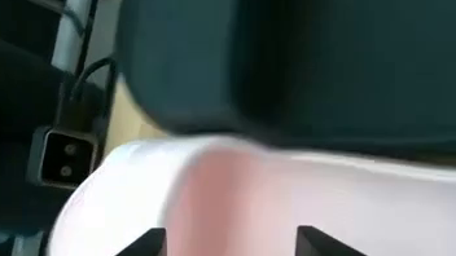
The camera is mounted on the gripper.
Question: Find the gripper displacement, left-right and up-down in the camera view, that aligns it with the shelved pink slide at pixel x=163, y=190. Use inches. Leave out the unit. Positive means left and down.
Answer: 0.7, -0.1

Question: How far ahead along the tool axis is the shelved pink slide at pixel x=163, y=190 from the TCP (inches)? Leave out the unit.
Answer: 1.1

